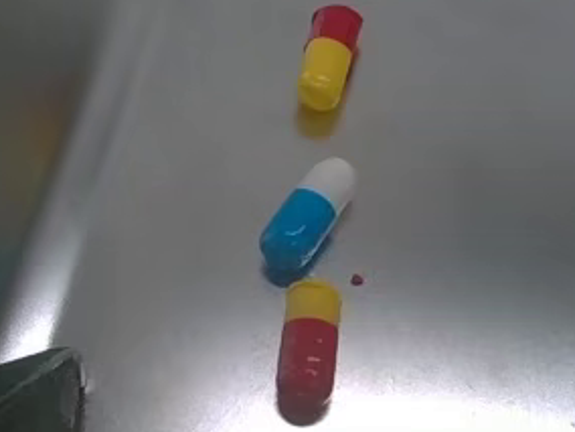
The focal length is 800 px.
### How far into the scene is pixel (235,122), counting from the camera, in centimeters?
12.7 centimeters

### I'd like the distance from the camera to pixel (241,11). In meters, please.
0.140 meters

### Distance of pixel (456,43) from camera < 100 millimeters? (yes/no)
No

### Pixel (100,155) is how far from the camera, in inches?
4.8 inches

